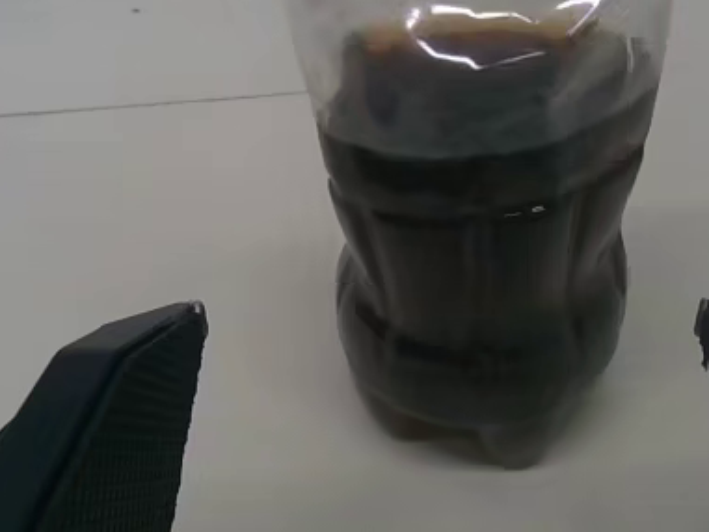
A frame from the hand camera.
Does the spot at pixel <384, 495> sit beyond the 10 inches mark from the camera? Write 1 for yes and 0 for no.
0
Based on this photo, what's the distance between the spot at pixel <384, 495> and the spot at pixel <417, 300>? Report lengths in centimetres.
4.7 centimetres
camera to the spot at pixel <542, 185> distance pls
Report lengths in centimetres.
11.2 centimetres
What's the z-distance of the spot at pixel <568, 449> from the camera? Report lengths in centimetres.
15.7 centimetres
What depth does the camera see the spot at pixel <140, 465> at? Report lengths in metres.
0.077 metres
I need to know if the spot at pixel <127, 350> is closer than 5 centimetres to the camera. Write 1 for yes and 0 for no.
0
